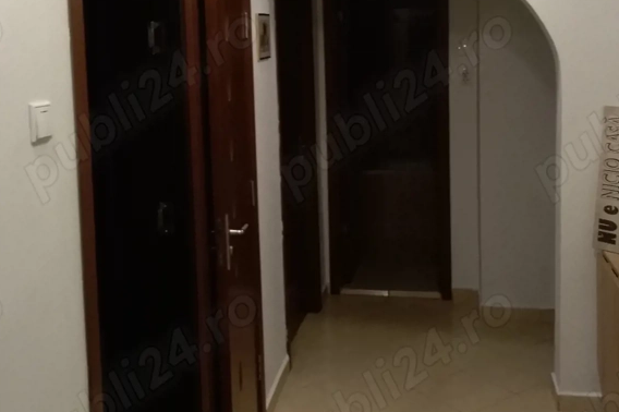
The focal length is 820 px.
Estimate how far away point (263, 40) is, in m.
3.62
